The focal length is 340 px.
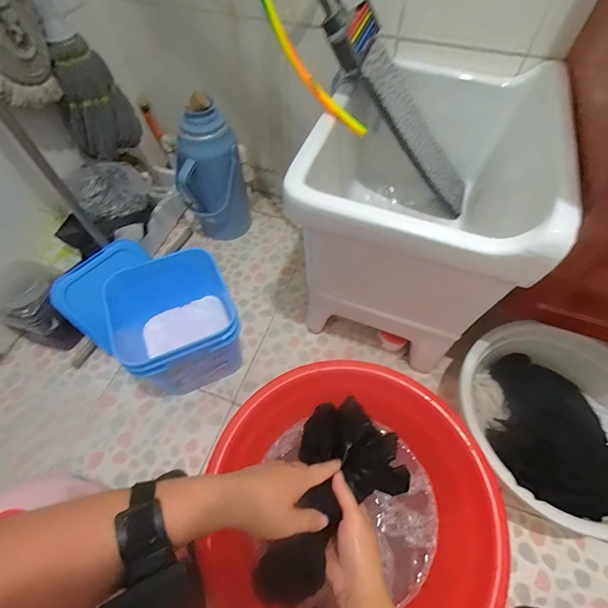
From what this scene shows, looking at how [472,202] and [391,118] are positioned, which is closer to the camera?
[391,118]

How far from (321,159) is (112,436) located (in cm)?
75.0

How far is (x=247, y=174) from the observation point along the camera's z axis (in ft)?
3.779

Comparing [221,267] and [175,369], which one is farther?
[221,267]

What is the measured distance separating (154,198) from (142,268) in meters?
0.364

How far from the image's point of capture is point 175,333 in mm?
908

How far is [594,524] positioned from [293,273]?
83.0 centimetres

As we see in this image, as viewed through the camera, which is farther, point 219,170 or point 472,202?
point 219,170

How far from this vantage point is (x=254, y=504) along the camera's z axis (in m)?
0.311

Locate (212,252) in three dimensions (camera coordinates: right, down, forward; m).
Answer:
(-0.296, -0.167, 1.114)

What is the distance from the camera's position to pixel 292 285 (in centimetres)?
100.5

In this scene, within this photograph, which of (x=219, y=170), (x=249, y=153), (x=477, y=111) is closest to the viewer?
(x=477, y=111)

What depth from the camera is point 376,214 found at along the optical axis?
1.502ft

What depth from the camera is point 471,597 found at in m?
0.513

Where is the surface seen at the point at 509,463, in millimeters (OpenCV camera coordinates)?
(383, 297, 639)

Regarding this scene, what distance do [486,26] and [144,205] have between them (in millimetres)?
937

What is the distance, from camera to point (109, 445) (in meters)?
0.779

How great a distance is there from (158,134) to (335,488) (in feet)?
4.666

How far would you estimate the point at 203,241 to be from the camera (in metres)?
1.139

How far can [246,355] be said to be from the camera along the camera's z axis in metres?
0.884

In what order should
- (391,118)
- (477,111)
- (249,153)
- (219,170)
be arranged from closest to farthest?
(391,118) → (477,111) → (219,170) → (249,153)

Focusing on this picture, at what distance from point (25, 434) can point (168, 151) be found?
0.964m

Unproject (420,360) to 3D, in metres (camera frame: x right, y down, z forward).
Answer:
(0.274, 0.133, 0.808)
